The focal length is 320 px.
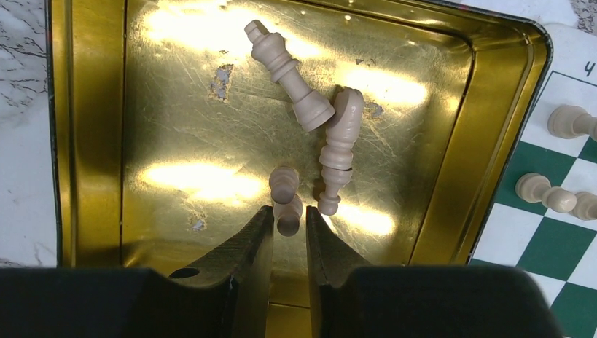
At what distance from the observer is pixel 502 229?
7.24 inches

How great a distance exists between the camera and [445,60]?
0.155m

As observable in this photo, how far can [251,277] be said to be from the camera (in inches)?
3.31

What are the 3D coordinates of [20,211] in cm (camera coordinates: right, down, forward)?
(-16.0, 2.5, 18.3)

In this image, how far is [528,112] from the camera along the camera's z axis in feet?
0.367

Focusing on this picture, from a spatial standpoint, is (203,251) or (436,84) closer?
(436,84)

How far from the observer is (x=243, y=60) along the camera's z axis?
156 millimetres

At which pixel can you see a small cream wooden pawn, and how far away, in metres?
(286, 189), 0.149 metres

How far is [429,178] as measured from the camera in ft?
0.567

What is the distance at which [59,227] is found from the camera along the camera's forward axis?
12.6 cm

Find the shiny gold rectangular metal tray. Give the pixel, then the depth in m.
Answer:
[95, 140], 0.140 m

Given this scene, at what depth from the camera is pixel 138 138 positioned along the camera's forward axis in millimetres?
166

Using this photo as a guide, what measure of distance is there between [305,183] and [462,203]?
7.8 cm

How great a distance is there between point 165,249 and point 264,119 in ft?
0.314

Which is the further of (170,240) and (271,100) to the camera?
(170,240)

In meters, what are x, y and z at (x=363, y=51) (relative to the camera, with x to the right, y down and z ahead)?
(0.032, -0.058, 0.155)

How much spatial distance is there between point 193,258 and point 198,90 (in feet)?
0.314

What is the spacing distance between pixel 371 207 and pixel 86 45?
15.2cm

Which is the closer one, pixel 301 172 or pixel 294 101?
pixel 294 101
